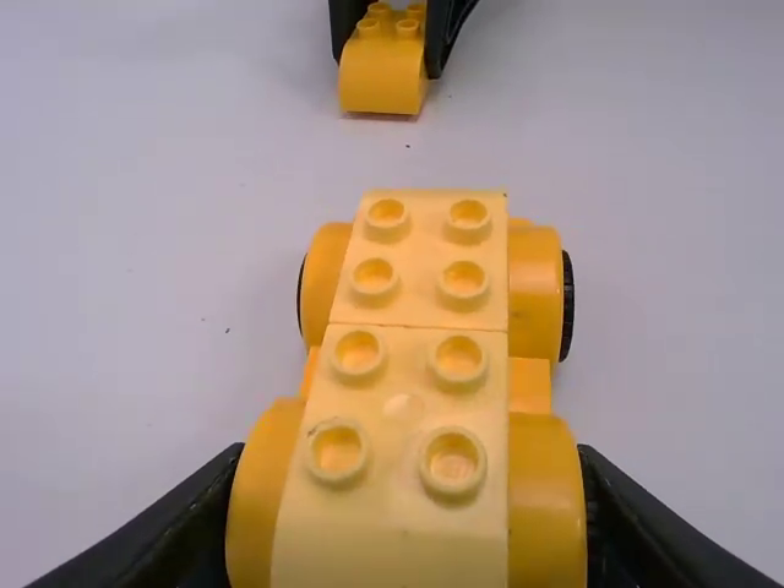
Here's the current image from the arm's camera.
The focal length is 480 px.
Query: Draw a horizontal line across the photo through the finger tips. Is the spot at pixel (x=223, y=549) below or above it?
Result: In the photo, the spot at pixel (x=223, y=549) is below the finger tips.
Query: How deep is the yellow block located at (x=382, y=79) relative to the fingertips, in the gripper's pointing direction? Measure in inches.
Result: The yellow block located at (x=382, y=79): 5.0 in.
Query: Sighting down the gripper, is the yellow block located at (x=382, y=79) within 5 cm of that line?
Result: no
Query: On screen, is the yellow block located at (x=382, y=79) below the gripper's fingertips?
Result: No.
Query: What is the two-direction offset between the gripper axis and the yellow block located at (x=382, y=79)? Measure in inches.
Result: The gripper should go 0.3 in to the left and 2.7 in up.
